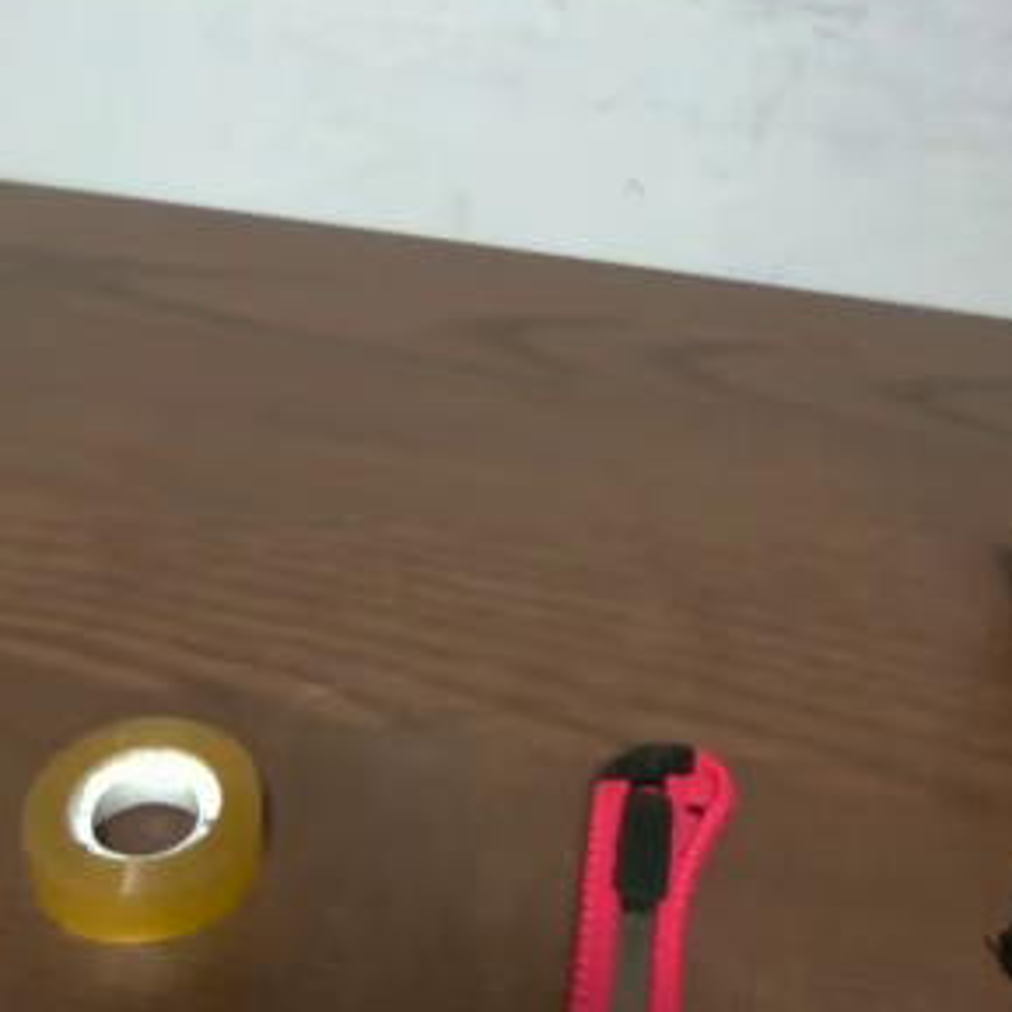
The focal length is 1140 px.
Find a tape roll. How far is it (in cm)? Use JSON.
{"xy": [152, 758], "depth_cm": 28.9}
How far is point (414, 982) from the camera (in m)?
0.263
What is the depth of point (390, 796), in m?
0.307
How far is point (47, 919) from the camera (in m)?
0.267
